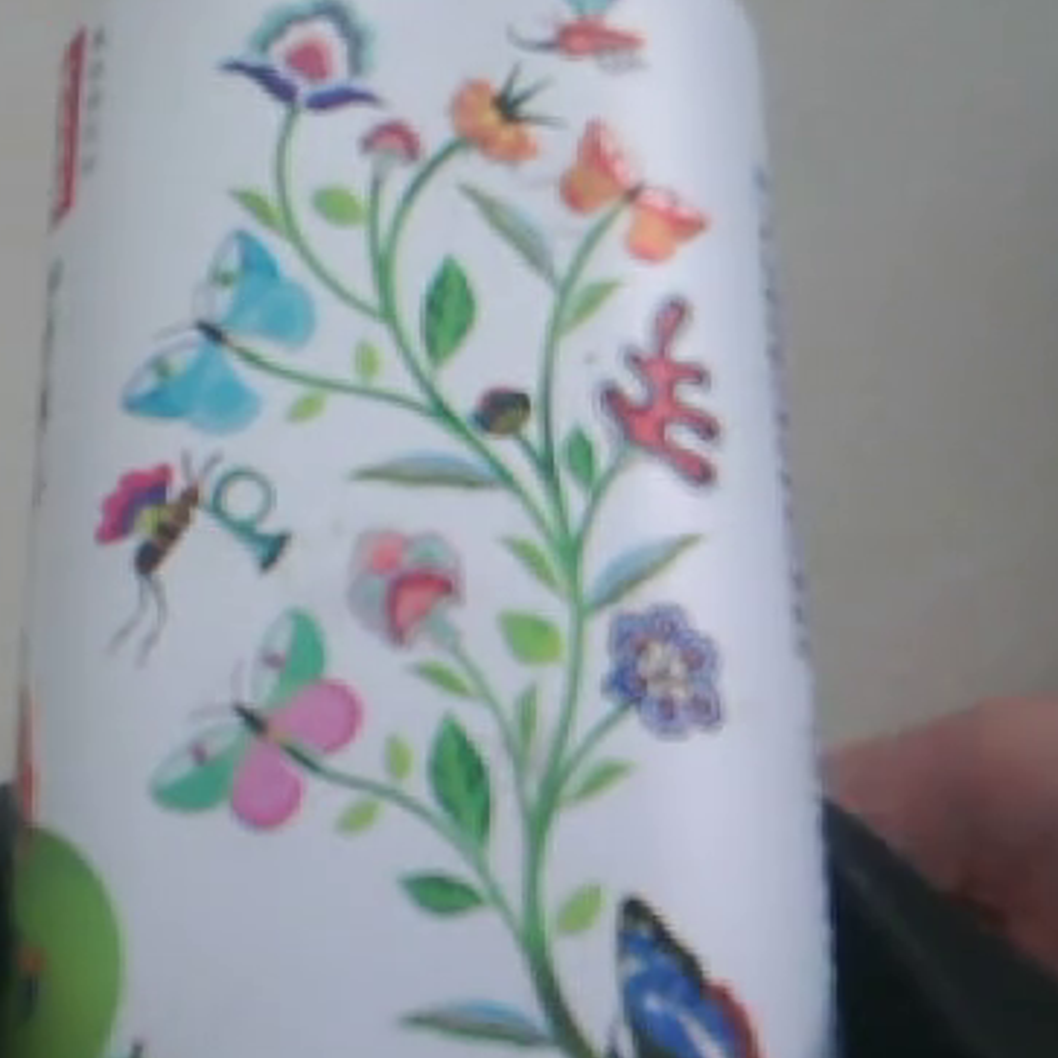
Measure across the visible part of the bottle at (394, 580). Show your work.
True size ≈ 5.3 cm
Edges: (30, 580), (797, 580)
Apparent size = 797 - 30 = 767 px
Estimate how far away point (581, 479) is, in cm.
9.3
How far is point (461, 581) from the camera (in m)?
0.091
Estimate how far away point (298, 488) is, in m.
0.094
